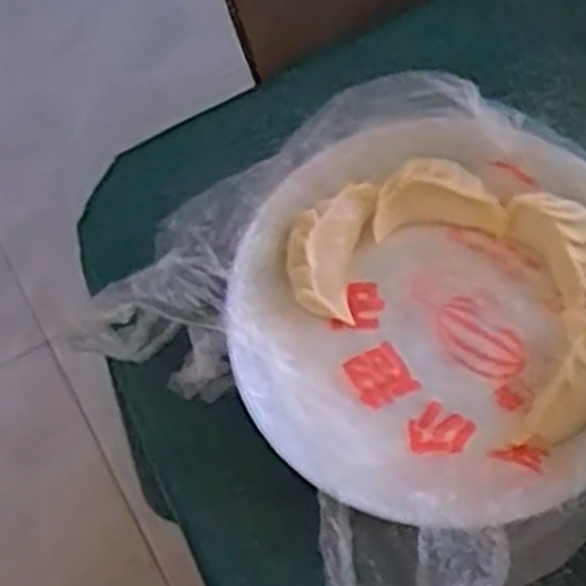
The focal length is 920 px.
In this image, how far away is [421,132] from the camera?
17.43 inches

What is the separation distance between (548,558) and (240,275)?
0.18m

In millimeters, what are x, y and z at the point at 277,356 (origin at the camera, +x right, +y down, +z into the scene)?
(-6, 29, 409)

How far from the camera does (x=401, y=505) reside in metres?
0.35

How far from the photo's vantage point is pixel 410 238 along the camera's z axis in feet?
1.45

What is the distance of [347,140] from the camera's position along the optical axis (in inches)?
17.38

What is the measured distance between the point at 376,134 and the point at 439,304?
0.286ft

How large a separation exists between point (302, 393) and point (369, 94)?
0.14 m

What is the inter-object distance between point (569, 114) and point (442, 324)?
0.15m

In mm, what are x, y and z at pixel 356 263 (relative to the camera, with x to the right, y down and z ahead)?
(31, -13, 438)

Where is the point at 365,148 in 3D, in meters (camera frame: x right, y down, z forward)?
(0.036, -0.068, 0.444)

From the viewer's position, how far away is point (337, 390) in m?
0.41

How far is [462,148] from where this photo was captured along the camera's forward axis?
17.52 inches

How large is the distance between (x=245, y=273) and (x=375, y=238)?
0.07 metres

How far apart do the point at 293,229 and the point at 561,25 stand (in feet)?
0.69

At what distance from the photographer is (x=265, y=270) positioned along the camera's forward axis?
1.412ft

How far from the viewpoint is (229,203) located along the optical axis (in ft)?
1.45

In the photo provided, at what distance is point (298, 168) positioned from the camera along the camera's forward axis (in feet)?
1.45
